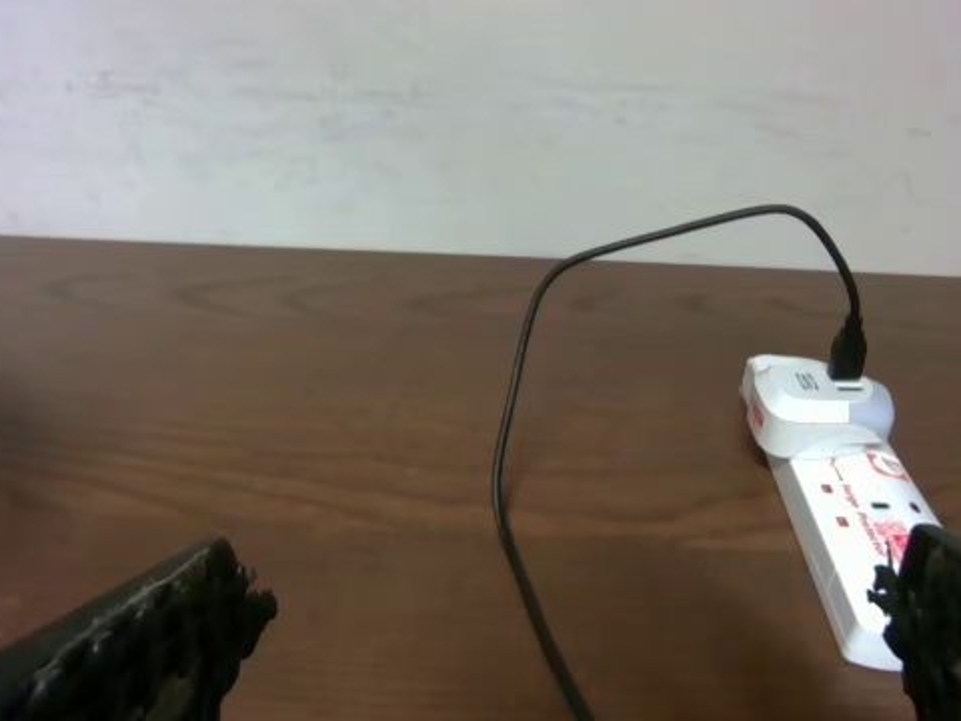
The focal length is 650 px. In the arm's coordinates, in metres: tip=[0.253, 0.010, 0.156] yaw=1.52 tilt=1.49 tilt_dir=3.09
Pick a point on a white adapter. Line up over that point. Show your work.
White adapter: at (817, 417)
Spot straight below the gripper: below the image
Gap right in the image ~ 0.133 m
Gap up in the image ~ 0.207 m
Image right, in the arm's axes = (cos(yaw), sin(yaw)) = (cos(1.52), sin(1.52)) = (0.051, 0.999)
Image up, in the arm's axes = (-sin(yaw), cos(yaw)) = (-0.999, 0.051)
Move = gap right * image right + gap up * image up = 0.133 * (0.051, 0.999) + 0.207 * (-0.999, 0.051) = (-0.200, 0.143) m
Goal = tip + move = (0.253, 0.010) + (-0.200, 0.143) = (0.053, 0.153) m
Distance to move = sqrt((-0.200)**2 + 0.143**2) = 0.246 m
Already lined up (within 0.02 m)? 0.246 >= 0.02, so no
